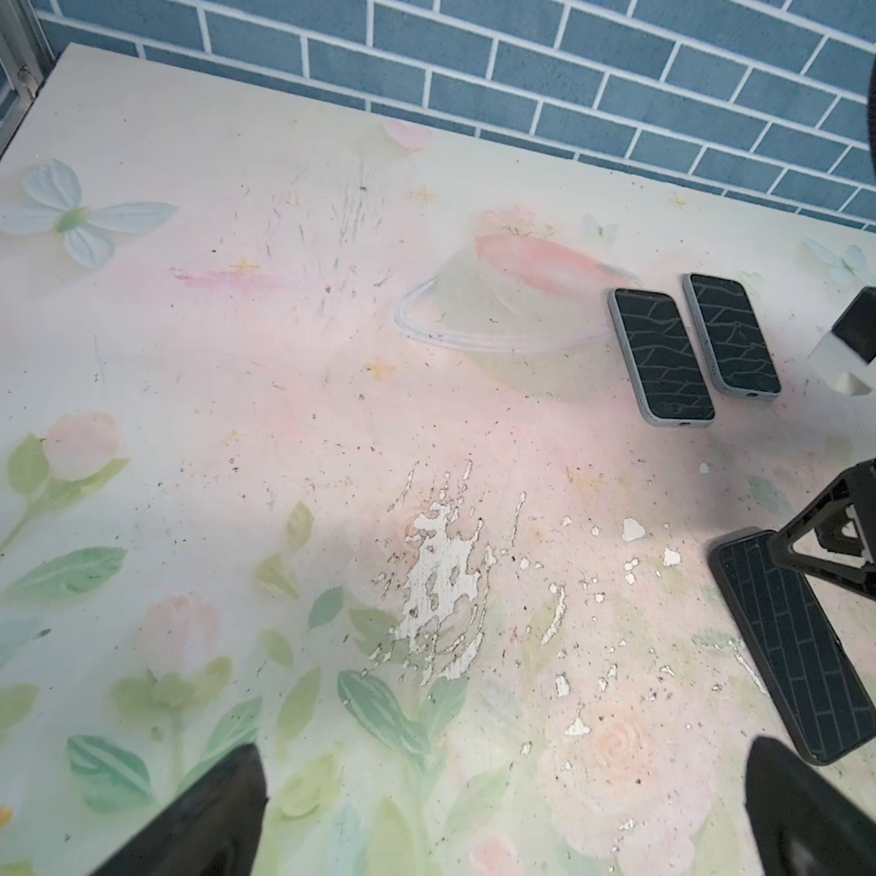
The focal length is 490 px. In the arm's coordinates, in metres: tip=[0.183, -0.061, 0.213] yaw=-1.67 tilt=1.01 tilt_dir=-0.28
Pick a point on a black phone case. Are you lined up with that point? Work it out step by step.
Black phone case: at (820, 698)
Where the gripper would land, going straight down: (392, 774)
Offset right in the picture ≈ 0.295 m
Offset up in the picture ≈ 0.039 m
Picture right, in the arm's axes = (cos(yaw), sin(yaw)) = (cos(-1.67), sin(-1.67)) = (-0.099, -0.995)
Picture up, in the arm's axes = (-sin(yaw), cos(yaw)) = (0.995, -0.099)
Move = offset right * picture right + offset up * picture up = 0.295 * (-0.099, -0.995) + 0.039 * (0.995, -0.099) = (0.010, -0.297) m
Goal = tip + move = (0.183, -0.061) + (0.010, -0.297) = (0.193, -0.358) m
Distance to move = sqrt(0.010^2 + (-0.297)^2) = 0.297 m
Lined up (within 0.02 m)? 0.297 >= 0.02, so no
